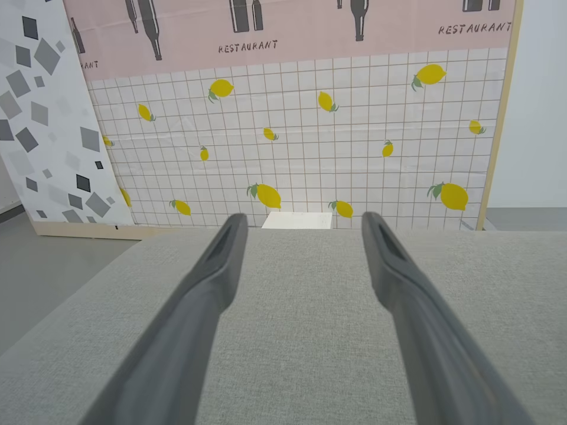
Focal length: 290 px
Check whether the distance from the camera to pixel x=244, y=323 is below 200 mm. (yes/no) no
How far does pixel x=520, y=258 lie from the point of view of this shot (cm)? 34.2 cm
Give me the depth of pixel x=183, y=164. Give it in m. 1.010 m
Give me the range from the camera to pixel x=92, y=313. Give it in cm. 35.1 cm
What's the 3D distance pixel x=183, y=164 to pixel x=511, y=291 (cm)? 96.1 cm
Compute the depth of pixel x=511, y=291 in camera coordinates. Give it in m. 0.289 m
